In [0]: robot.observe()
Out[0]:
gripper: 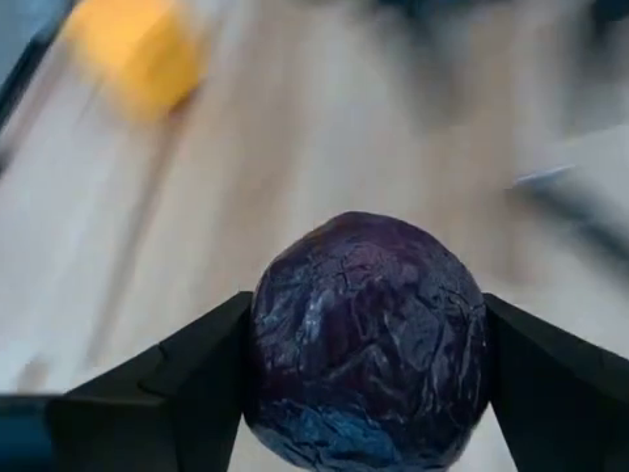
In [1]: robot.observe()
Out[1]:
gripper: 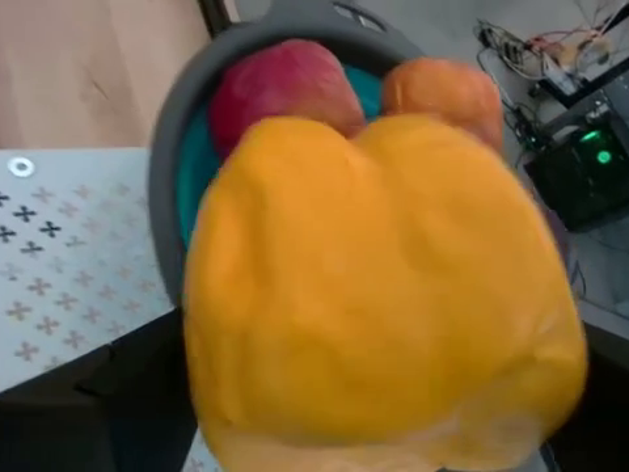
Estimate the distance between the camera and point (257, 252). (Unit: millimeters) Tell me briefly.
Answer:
68 mm or so.
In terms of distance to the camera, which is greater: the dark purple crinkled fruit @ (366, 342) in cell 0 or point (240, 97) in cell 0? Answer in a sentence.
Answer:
I think point (240, 97) in cell 0.
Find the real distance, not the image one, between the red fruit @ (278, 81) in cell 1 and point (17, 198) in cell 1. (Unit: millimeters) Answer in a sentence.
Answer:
The distance is about 122 mm.
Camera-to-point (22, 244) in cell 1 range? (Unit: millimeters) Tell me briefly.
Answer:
Roughly 174 mm.
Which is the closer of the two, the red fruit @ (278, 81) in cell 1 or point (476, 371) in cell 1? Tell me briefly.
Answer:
Going with point (476, 371) in cell 1.
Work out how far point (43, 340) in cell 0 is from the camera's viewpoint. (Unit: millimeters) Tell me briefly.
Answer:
255 mm from the camera.
